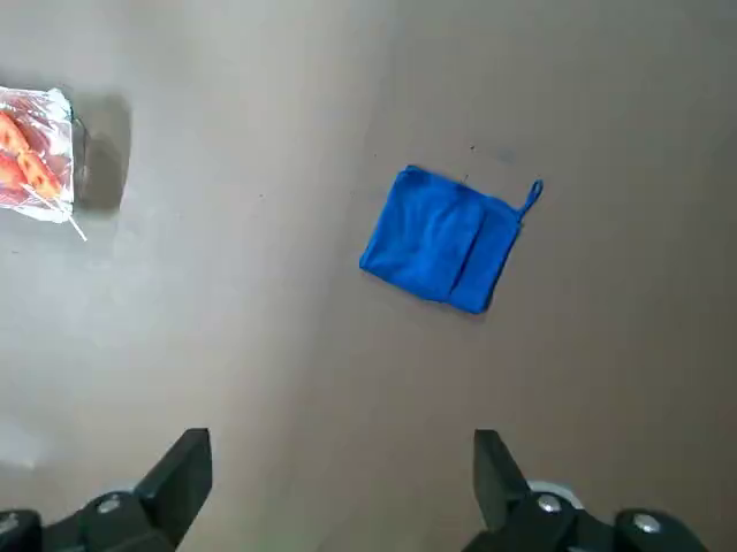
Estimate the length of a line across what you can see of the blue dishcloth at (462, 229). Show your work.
Physical size ≈ 17.0 cm
Opposite edges: (388, 196), (508, 251)
Size in the image = √((508 − 388)² + (251 − 196)²) = 132 px
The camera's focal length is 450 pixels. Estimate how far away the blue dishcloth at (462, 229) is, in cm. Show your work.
Depth = focal length × physical size ÷ size in the image = 450 × 17.0 ÷ 132 = 58.0 cm
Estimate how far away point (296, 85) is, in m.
0.554
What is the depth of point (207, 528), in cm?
64.7
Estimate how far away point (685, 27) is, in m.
0.530
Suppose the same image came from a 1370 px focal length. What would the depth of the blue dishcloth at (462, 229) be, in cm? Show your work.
Depth = focal length × physical size ÷ size in the image = 1370 × 17.0 ÷ 132 = 176.4 cm
